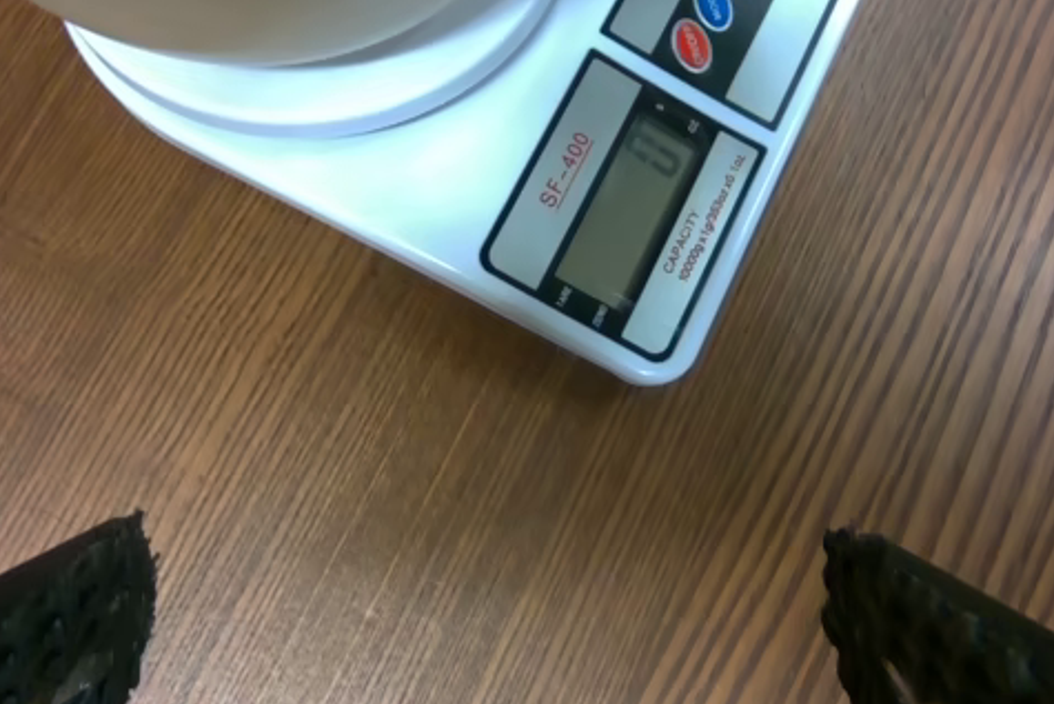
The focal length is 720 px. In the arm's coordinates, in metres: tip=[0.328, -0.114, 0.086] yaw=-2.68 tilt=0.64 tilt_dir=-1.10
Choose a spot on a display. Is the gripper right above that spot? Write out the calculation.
Display: at (609, 252)
Where the gripper would land: (504, 504)
Offset right in the image ≈ 0.027 m
Offset up in the image ≈ 0.065 m
Image right, in the arm's axes = (cos(yaw), sin(yaw)) = (cos(-2.68), sin(-2.68)) = (-0.895, -0.445)
Image up, in the arm's axes = (-sin(yaw), cos(yaw)) = (0.445, -0.895)
Move = offset right × image right + offset up × image up = 0.027 × (-0.895, -0.445) + 0.065 × (0.445, -0.895) = (0.005, -0.070) m
Target = tip + move = (0.328, -0.114) + (0.005, -0.070) = (0.333, -0.184) m
Distance to move = √(0.005² + (-0.070)²) = 0.070 m
Lined up (within 0.02 m)? 0.070 ≥ 0.02, so no
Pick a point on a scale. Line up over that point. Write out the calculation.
Scale: at (540, 147)
Where the gripper would land: (504, 504)
Offset right in the image ≈ 0.009 m
Offset up in the image ≈ 0.092 m
Image right, in the arm's axes = (cos(yaw), sin(yaw)) = (cos(-2.68), sin(-2.68)) = (-0.895, -0.445)
Image up, in the arm's axes = (-sin(yaw), cos(yaw)) = (0.445, -0.895)
Move = offset right × image right + offset up × image up = 0.009 × (-0.895, -0.445) + 0.092 × (0.445, -0.895) = (0.033, -0.086) m
Target = tip + move = (0.328, -0.114) + (0.033, -0.086) = (0.361, -0.200) m
Distance to move = √(0.033² + (-0.086)²) = 0.092 m
Lined up already (within 0.02 m)? 0.092 ≥ 0.02, so no
